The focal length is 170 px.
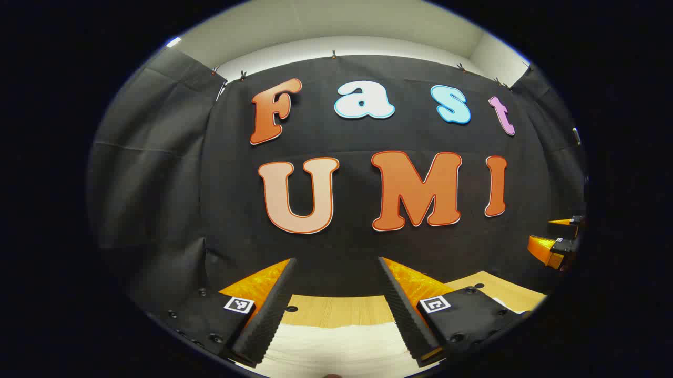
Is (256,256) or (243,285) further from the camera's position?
(256,256)

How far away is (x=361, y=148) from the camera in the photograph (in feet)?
1.95

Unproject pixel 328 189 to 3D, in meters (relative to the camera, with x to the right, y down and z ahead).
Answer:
(-0.026, -0.011, 0.613)

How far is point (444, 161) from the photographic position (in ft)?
1.85

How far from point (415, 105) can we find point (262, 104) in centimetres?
67.2

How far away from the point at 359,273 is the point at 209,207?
2.542ft

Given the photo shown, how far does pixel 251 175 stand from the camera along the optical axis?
2.140 ft

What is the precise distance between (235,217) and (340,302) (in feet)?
2.23

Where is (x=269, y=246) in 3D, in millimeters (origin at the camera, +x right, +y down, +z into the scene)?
(-289, 275, 668)

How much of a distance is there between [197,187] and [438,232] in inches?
44.14

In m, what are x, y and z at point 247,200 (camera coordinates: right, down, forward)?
(-0.379, 0.042, 0.659)

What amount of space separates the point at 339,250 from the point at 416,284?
589mm

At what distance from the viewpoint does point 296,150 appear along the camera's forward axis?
0.62 meters

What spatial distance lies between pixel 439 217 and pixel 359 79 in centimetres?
75.9

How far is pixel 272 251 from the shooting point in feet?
2.20

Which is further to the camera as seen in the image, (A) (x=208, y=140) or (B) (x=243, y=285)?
(A) (x=208, y=140)

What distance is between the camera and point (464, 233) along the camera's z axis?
0.59m

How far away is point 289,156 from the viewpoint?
24.45 inches

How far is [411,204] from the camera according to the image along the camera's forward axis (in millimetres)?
588

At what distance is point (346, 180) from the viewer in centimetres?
60.6

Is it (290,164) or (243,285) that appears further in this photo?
(290,164)
